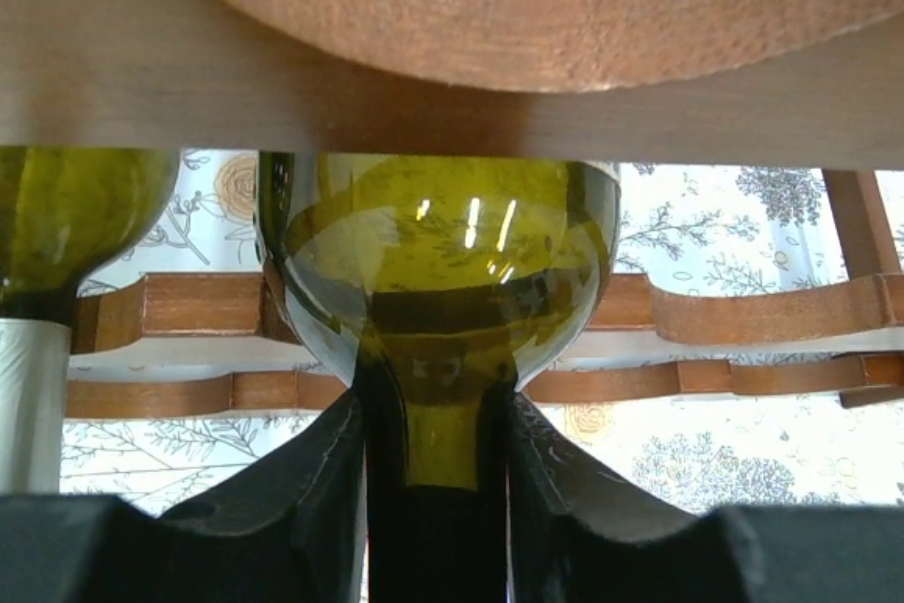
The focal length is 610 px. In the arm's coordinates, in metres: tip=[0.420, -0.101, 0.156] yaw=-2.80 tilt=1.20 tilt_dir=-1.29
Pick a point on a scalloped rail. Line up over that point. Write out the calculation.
Scalloped rail: pixel (244, 391)
Where the gripper would land: (434, 401)
Gap right in the picture ≈ -0.062 m
Gap up in the picture ≈ 0.022 m
Picture right, in the arm's axes = (cos(yaw), sin(yaw)) = (cos(-2.80), sin(-2.80)) = (-0.942, -0.335)
Picture up, in the arm's axes = (-sin(yaw), cos(yaw)) = (0.335, -0.942)
Move = gap right × picture right + gap up × picture up = -0.062 × (-0.942, -0.335) + 0.022 × (0.335, -0.942) = (0.066, 0.000) m
Target = tip + move = (0.420, -0.101) + (0.066, 0.000) = (0.486, -0.101) m
Length of the move = √(0.066² + 0.000²) = 0.066 m
Lined up before the move (within 0.02 m)? 0.066 ≥ 0.02, so no
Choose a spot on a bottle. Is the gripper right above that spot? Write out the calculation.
Bottle: pixel (434, 278)
Where the gripper would land: (434, 401)
Gap right in the picture ≈ -0.008 m
Gap up in the picture ≈ 0.010 m
Picture right, in the arm's axes = (cos(yaw), sin(yaw)) = (cos(-2.80), sin(-2.80)) = (-0.942, -0.335)
Picture up, in the arm's axes = (-sin(yaw), cos(yaw)) = (0.335, -0.942)
Move = gap right × picture right + gap up × picture up = -0.008 × (-0.942, -0.335) + 0.010 × (0.335, -0.942) = (0.011, -0.007) m
Target = tip + move = (0.420, -0.101) + (0.011, -0.007) = (0.431, -0.108) m
Length of the move = √(0.011² + (-0.007)²) = 0.013 m
Lined up (within 0.02 m)? 0.013 < 0.02, so yes
